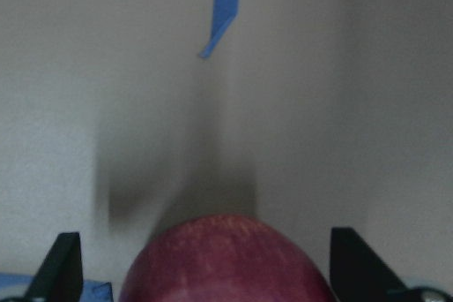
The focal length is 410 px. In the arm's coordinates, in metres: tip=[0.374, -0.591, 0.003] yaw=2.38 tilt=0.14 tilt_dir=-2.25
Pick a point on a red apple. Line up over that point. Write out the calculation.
Red apple: pixel (219, 258)
Going straight down, the gripper lands at: (202, 238)
Error right in the picture ≈ 0.004 m
Error up in the picture ≈ 0.003 m
Picture right, in the arm's axes = (cos(yaw), sin(yaw)) = (cos(2.38), sin(2.38)) = (-0.724, 0.690)
Picture up, in the arm's axes = (-sin(yaw), cos(yaw)) = (-0.690, -0.724)
Move = error right × picture right + error up × picture up = 0.004 × (-0.724, 0.690) + 0.003 × (-0.690, -0.724) = (-0.005, 0.001) m
Goal = tip + move = (0.374, -0.591) + (-0.005, 0.001) = (0.369, -0.590) m
Length of the move = √((-0.005)² + 0.001²) = 0.005 m
Lined up before moving (within 0.02 m)? 0.005 < 0.02, so yes
